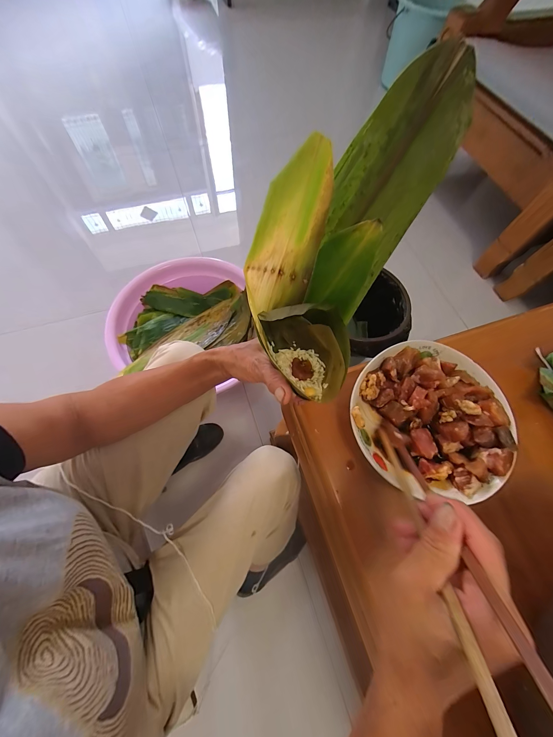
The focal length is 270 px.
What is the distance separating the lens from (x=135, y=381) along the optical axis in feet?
0.993

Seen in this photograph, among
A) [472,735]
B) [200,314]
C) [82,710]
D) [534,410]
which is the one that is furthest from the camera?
[200,314]

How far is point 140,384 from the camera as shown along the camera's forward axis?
30.0 centimetres

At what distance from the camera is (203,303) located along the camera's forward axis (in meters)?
0.804

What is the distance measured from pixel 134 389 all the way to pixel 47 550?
0.150 metres

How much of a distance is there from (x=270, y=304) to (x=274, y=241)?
0.167 ft

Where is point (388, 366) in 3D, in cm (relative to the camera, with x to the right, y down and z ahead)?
(12.8, -0.3, 30.8)

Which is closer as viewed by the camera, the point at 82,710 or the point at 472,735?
the point at 82,710

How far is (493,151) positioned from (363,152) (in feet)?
3.344

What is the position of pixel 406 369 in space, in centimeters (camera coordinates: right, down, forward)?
(15.8, 0.2, 32.6)

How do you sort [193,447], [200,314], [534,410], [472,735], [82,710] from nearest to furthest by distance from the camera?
[82,710]
[472,735]
[534,410]
[193,447]
[200,314]

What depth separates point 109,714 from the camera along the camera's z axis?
188 millimetres

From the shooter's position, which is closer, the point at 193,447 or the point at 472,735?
the point at 472,735

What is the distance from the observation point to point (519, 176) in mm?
796

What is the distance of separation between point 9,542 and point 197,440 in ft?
1.654

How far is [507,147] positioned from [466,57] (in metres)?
0.960

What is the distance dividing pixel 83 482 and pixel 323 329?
34.7 cm

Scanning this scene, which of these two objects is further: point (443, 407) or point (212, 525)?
point (212, 525)

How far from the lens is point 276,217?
0.183 metres

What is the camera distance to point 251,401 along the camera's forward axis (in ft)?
2.842

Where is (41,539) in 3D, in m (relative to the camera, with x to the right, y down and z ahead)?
(-0.186, 0.136, 0.213)

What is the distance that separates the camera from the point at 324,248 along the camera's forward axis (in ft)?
0.656

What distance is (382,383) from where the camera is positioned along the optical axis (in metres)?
0.316
